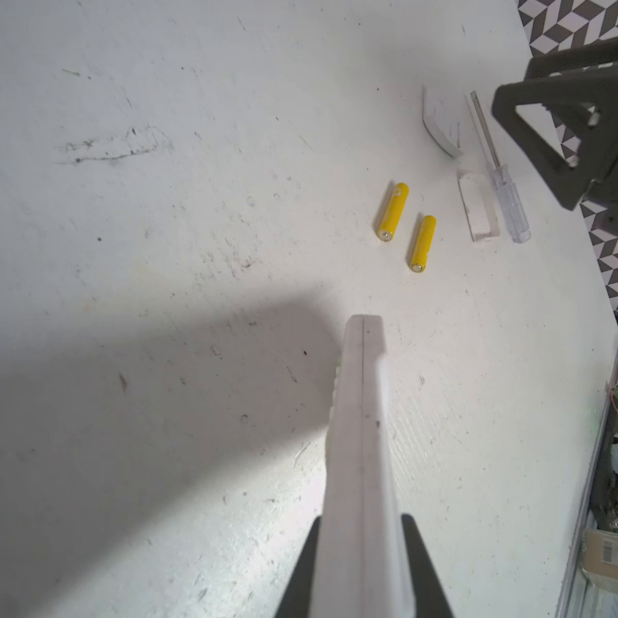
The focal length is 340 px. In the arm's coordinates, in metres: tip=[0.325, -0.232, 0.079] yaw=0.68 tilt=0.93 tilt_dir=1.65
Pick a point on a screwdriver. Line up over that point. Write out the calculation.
Screwdriver: at (517, 226)
Spot straight below the gripper: (250, 503)
Offset right in the picture ~ 0.264 m
Offset up in the picture ~ 0.219 m
Picture right, in the arm's axes = (cos(yaw), sin(yaw)) = (cos(0.68), sin(0.68)) = (0.778, 0.629)
Picture up, in the arm's axes = (-sin(yaw), cos(yaw)) = (-0.629, 0.778)
Move = offset right * picture right + offset up * picture up = 0.264 * (0.778, 0.629) + 0.219 * (-0.629, 0.778) = (0.068, 0.336) m
Target = tip + move = (0.325, -0.232) + (0.068, 0.336) = (0.393, 0.104) m
Distance to move = sqrt(0.068**2 + 0.336**2) = 0.343 m
Lined up to begin with (within 0.02 m)? 0.343 >= 0.02, so no
